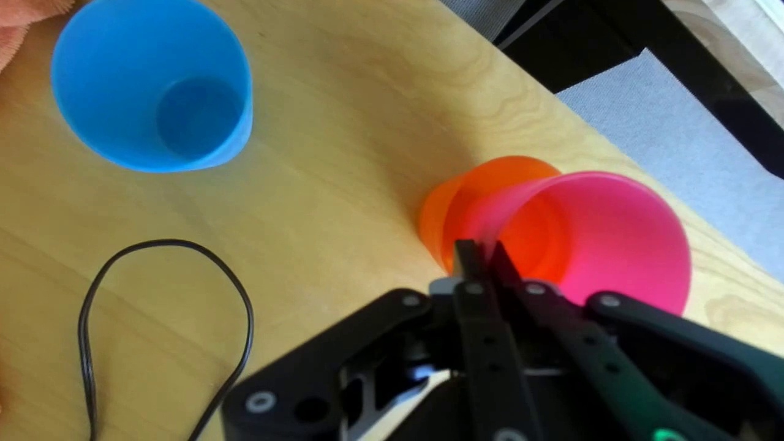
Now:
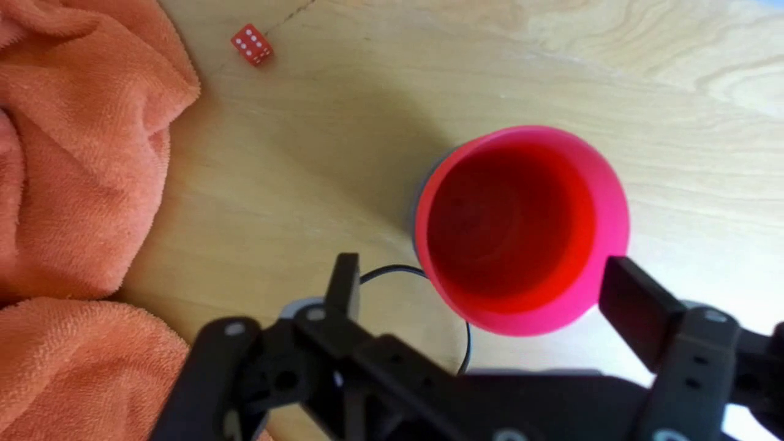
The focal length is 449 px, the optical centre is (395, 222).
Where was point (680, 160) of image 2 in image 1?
hidden
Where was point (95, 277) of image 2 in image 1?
out of view
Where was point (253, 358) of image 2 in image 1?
on the gripper
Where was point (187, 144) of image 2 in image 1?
[40, 56]
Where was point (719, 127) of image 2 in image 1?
hidden
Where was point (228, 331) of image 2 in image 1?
on the gripper
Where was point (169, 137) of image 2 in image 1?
[23, 42]
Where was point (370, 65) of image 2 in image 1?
[255, 58]
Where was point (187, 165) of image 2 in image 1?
[30, 75]
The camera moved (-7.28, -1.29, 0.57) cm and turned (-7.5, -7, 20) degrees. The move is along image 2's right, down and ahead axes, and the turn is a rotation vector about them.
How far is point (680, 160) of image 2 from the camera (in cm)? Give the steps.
In image 1: hidden, so can't triangulate
Estimated depth ≈ 28.7 cm
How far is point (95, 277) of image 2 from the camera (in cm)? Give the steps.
In image 1: out of view, so can't triangulate
Estimated depth ≈ 24.4 cm
